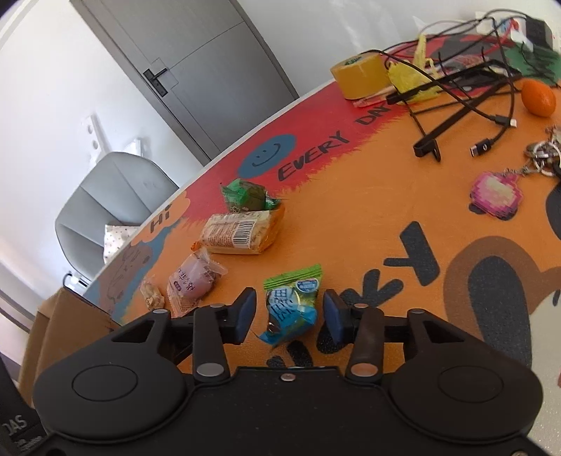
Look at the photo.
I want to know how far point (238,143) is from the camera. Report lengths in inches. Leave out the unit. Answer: 17.4
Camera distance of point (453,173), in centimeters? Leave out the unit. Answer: 17.3
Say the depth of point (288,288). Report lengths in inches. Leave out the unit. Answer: 5.3
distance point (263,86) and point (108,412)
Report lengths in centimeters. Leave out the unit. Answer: 190.3
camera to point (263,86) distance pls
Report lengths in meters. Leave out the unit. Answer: 1.618
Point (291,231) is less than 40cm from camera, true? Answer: Yes.
